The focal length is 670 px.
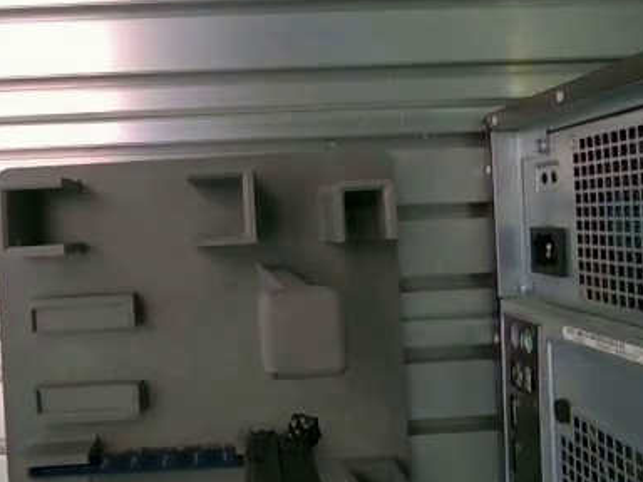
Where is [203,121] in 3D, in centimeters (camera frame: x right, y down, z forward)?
(-6.6, -6.6, 36.1)

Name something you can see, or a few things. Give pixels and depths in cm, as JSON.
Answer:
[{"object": "grey tray", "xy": [190, 295], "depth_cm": 35.5}]

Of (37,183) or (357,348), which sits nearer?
(37,183)

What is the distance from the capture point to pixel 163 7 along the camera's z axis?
14.03 inches

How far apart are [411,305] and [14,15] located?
0.275m

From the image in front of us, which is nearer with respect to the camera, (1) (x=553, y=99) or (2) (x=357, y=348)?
(1) (x=553, y=99)

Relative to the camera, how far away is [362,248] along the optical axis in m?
0.370

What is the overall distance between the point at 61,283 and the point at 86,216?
0.126 ft

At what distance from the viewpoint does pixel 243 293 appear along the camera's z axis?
1.180 feet

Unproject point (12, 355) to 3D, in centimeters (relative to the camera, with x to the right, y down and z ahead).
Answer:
(-16.6, 6.2, 34.2)

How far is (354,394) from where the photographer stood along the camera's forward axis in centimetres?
37.2

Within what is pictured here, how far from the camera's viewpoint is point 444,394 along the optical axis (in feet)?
1.263

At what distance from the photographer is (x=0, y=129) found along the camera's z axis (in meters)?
0.346

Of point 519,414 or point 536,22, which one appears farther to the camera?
point 536,22

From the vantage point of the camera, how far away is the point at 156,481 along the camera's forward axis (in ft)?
1.161

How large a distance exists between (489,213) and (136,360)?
0.212 m

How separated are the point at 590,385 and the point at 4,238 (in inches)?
10.60

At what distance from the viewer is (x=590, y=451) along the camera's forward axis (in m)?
0.294
